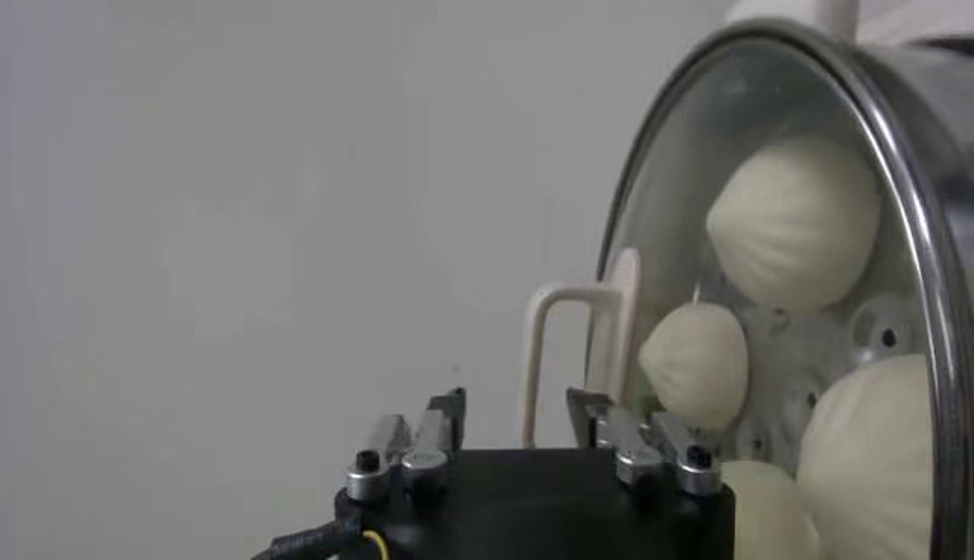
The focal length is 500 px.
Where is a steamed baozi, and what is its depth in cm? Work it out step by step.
Pixel: (793, 224)
Opposite edges: (731, 178), (865, 268)
Span in pixels = √((865 − 731)² + (268 − 178)²) = 161 px
True span ≈ 6.6 cm
Distance from the camera = focal length × true span / span in pixels = 500 × 6.6 / 161 = 20.5 cm
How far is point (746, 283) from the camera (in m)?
0.24
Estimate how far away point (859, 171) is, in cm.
20.5
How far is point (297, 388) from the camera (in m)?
0.54
